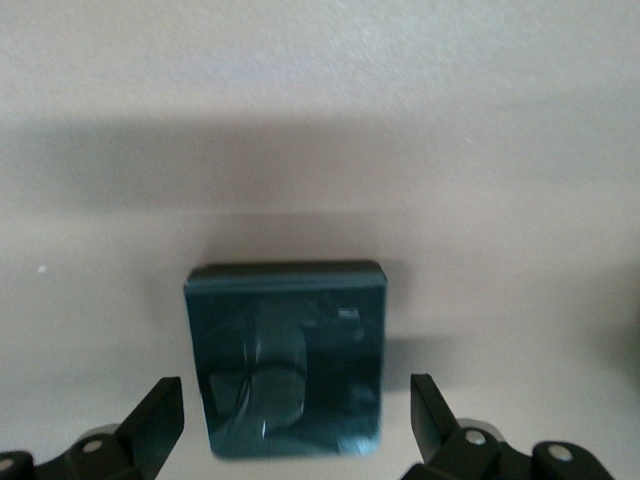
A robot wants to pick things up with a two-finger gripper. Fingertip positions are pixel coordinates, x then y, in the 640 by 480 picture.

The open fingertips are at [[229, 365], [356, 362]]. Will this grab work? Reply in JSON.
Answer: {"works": false, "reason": "too_narrow"}

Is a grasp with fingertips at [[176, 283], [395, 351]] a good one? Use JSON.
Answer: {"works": true}

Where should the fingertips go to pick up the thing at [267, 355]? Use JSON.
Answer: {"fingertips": [[181, 361], [403, 349]]}

